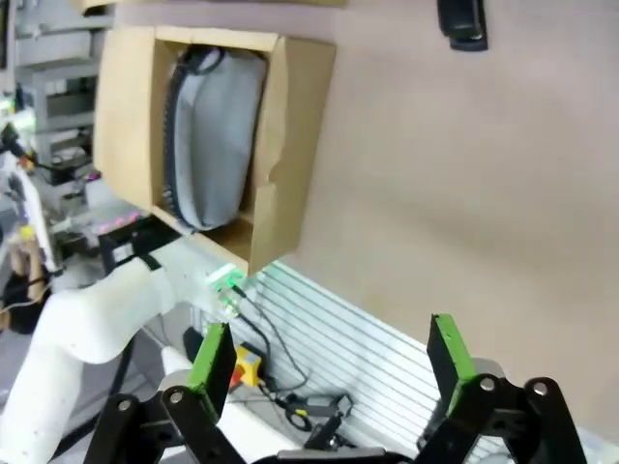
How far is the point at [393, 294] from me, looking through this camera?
0.376 m or so.

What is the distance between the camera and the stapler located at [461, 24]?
0.199 m from the camera.

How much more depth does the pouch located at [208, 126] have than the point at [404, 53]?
Close to 0.074 m.

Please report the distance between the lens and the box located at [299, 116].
Around 0.308 m.

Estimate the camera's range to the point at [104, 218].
Looks like 2.094 m.

